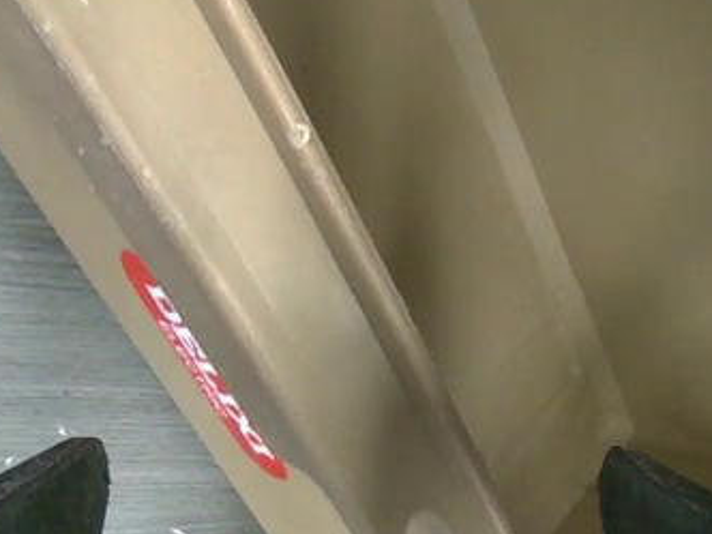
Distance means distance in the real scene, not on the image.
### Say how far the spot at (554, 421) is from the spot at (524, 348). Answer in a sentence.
The straight-line distance between the spot at (554, 421) and the spot at (524, 348) is 1.6in.

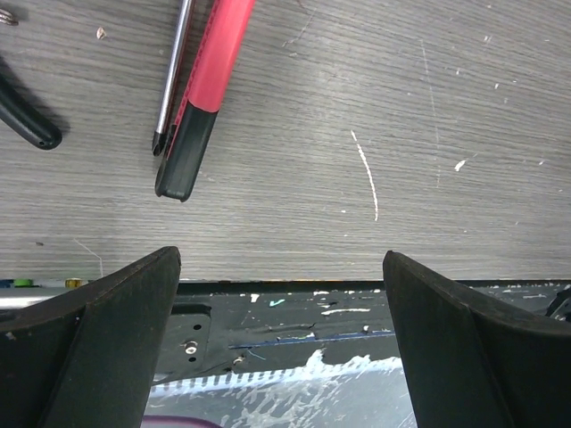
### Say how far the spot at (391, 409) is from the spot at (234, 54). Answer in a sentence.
The straight-line distance between the spot at (391, 409) and the spot at (234, 54) is 19.0in.

